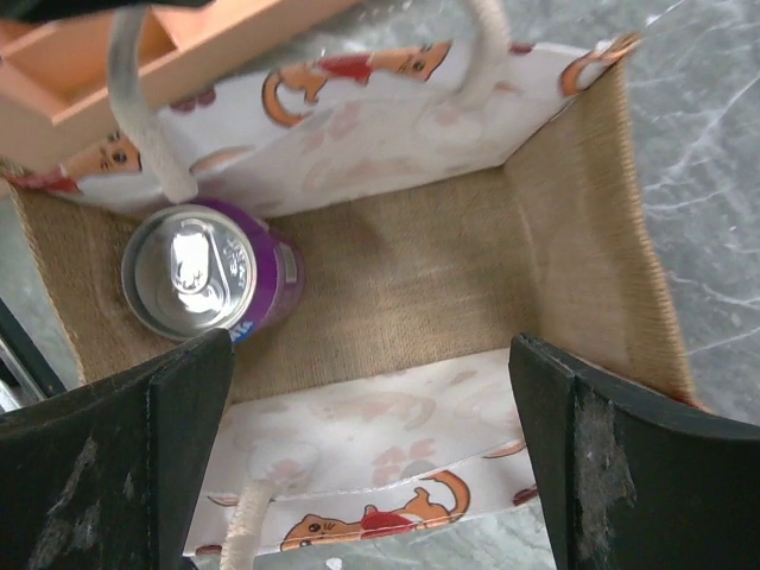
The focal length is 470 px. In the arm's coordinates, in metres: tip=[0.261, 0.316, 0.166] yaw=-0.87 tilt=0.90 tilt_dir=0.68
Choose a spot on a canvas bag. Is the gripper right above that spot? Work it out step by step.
Canvas bag: pixel (429, 273)
Where the gripper would land: (378, 311)
Offset right in the picture ≈ 0.033 m
Offset up in the picture ≈ 0.025 m
Picture right, in the arm's axes = (cos(yaw), sin(yaw)) = (cos(-0.87), sin(-0.87)) = (0.645, -0.764)
Picture up, in the arm's axes = (-sin(yaw), cos(yaw)) = (0.764, 0.645)
Move = offset right × picture right + offset up × picture up = 0.033 × (0.645, -0.764) + 0.025 × (0.764, 0.645) = (0.040, -0.009) m
Target = tip + move = (0.261, 0.316) + (0.040, -0.009) = (0.301, 0.307) m
Length of the move = √(0.040² + (-0.009)²) = 0.041 m
Lined up (within 0.02 m)? 0.041 ≥ 0.02, so no
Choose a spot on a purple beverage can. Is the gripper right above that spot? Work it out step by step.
Purple beverage can: pixel (207, 266)
Where the gripper would land: (378, 311)
Offset right in the picture ≈ -0.069 m
Offset up in the picture ≈ 0.024 m
Picture right, in the arm's axes = (cos(yaw), sin(yaw)) = (cos(-0.87), sin(-0.87)) = (0.645, -0.764)
Picture up, in the arm's axes = (-sin(yaw), cos(yaw)) = (0.764, 0.645)
Move = offset right × picture right + offset up × picture up = -0.069 × (0.645, -0.764) + 0.024 × (0.764, 0.645) = (-0.026, 0.068) m
Target = tip + move = (0.261, 0.316) + (-0.026, 0.068) = (0.235, 0.384) m
Length of the move = √((-0.026)² + 0.068²) = 0.073 m
Lined up (within 0.02 m)? 0.073 ≥ 0.02, so no
